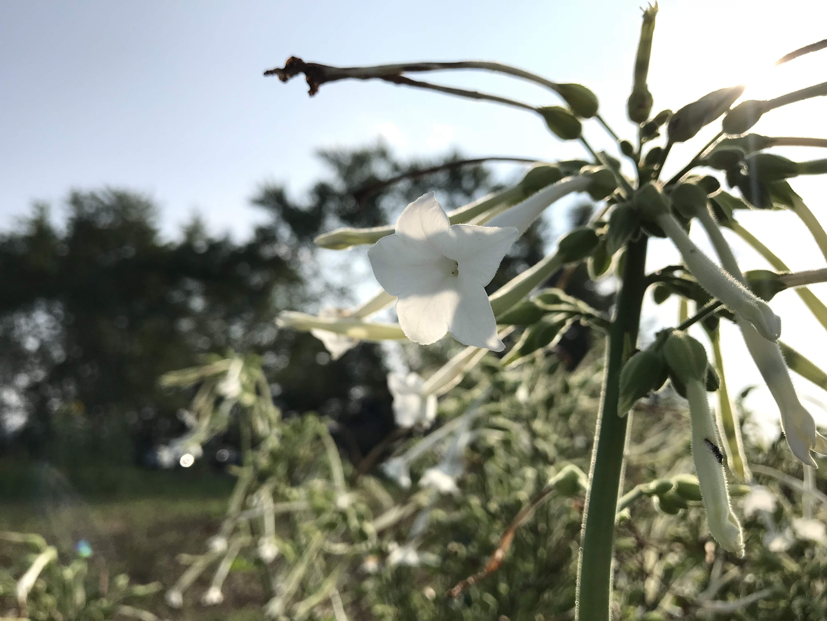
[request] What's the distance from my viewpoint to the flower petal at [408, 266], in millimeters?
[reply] That's 240 mm.
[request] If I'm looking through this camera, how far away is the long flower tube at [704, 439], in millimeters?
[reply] About 221 mm.
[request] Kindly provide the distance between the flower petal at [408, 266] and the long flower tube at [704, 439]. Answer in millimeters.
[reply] About 94 mm apart.
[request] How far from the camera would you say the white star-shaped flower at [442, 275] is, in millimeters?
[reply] 247 mm.
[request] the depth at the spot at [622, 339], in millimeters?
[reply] I'd estimate 255 mm.
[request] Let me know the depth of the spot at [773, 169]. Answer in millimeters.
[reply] It's roughly 244 mm from the lens.
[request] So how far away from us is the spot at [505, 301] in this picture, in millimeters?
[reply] Roughly 264 mm from the viewpoint.
